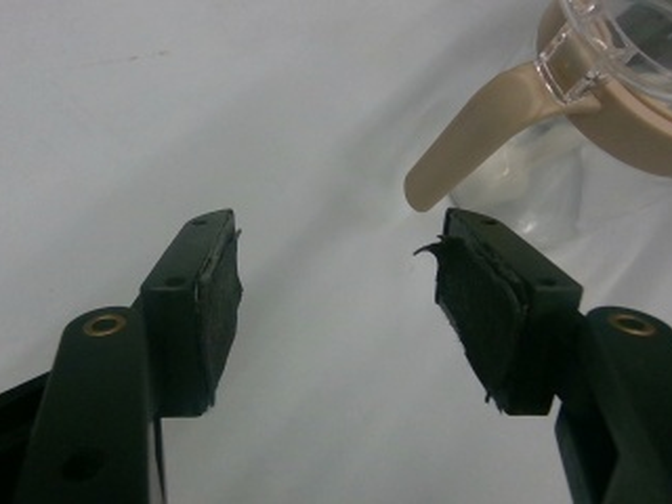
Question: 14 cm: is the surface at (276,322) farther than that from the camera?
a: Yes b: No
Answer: a

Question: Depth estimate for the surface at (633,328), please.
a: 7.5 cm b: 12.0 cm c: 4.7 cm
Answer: a

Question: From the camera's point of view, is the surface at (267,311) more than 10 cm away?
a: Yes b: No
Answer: a

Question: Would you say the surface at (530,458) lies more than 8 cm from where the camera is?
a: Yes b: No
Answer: a

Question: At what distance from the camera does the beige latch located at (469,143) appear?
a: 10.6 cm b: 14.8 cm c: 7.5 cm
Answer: b

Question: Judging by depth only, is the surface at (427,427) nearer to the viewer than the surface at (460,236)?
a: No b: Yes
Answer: a

